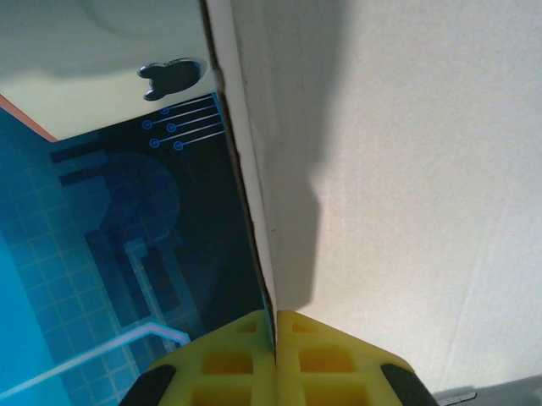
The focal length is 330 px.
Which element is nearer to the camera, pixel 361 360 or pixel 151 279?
pixel 361 360

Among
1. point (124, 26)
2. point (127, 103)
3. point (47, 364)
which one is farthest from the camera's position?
point (47, 364)

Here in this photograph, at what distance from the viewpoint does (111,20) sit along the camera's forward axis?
14.1 centimetres

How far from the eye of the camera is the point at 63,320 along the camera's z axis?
542 mm

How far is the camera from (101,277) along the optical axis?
22.20 inches

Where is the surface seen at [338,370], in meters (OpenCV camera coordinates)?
(0.014, 0.035, 0.071)

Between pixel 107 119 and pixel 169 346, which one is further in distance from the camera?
pixel 169 346

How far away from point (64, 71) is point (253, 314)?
0.14m

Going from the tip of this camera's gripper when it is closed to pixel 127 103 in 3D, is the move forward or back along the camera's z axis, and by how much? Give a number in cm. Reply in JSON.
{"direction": "forward", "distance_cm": 11.2}

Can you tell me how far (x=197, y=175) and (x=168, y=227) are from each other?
110 mm

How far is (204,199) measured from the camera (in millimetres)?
626

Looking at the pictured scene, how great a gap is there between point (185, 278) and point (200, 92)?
435 millimetres

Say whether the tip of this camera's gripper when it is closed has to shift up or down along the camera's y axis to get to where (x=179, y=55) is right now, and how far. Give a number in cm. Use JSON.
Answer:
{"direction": "up", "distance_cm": 11.6}

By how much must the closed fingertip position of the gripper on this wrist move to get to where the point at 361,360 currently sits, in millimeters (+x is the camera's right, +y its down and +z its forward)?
(16, -4, -29)

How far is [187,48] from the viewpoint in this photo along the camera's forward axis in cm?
17.5

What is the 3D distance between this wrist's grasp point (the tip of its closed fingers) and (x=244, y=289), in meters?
0.55

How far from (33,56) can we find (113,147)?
49.5 centimetres

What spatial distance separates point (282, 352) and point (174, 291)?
0.57 metres

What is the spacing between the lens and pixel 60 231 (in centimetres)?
55.6

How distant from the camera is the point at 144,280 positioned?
582 mm

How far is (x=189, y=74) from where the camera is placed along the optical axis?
200mm

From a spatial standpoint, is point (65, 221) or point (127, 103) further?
point (65, 221)

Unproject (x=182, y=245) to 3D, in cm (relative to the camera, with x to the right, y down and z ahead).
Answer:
(-16.4, 7.2, 60.5)

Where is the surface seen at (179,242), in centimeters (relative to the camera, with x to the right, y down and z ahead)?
(-16.8, 6.6, 60.5)

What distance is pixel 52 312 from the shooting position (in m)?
0.54

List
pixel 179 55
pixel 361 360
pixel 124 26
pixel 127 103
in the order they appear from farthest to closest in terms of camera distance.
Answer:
pixel 127 103 → pixel 179 55 → pixel 124 26 → pixel 361 360

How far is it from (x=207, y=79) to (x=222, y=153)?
43.4cm
